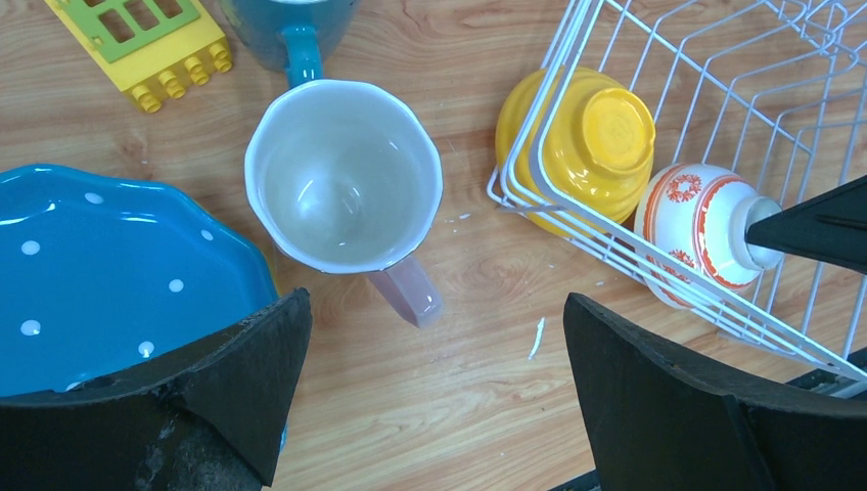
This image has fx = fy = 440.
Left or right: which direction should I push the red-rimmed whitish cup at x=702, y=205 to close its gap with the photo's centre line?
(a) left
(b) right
(a) left
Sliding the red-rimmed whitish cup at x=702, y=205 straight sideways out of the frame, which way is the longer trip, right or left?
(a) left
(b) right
(a) left
